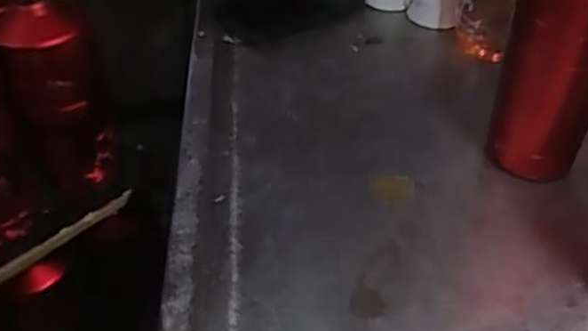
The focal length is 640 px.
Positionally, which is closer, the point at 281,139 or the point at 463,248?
the point at 463,248

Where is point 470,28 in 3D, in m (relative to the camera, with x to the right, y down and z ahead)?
(0.207, -0.160, 0.727)

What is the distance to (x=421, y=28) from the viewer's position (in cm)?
74.8

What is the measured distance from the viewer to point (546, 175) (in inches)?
20.67

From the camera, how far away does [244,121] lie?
0.598 metres

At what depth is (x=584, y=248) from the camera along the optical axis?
446mm

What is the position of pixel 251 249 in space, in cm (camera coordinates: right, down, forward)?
(-2.8, 5.9, 46.8)

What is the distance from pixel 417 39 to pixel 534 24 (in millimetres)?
273

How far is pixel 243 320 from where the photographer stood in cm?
41.8

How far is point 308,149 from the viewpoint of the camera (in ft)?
1.850

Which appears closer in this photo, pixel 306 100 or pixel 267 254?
pixel 267 254

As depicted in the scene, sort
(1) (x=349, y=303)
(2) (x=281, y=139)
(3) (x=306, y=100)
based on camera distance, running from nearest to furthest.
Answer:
(1) (x=349, y=303) → (2) (x=281, y=139) → (3) (x=306, y=100)

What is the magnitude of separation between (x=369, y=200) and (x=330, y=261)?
0.075 m

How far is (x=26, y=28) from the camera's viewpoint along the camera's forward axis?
582 mm

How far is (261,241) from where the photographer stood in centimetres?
47.4

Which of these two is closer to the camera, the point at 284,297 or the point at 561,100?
the point at 284,297

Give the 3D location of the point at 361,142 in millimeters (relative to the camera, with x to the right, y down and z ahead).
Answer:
(61, -20, 574)

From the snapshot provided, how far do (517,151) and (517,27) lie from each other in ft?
0.352

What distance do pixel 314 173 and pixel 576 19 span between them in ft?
0.781

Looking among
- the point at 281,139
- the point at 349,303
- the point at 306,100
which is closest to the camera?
the point at 349,303

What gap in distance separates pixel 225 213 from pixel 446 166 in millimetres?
190

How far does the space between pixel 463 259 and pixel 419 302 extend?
0.165ft

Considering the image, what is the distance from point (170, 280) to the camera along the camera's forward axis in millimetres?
434
